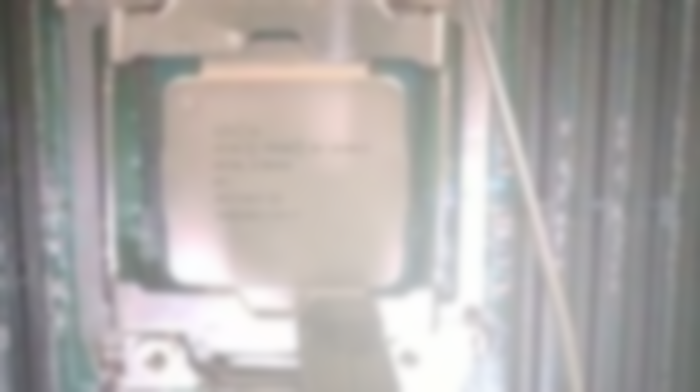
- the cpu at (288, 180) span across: 0.044 m
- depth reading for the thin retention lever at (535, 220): 0.164 m
